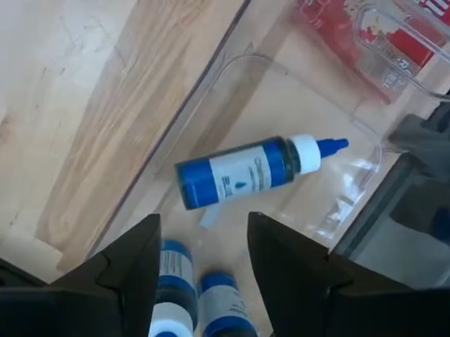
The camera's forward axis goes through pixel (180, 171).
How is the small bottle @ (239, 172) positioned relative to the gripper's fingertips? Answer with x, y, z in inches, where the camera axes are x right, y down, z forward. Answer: 1.1, -0.7, 3.5
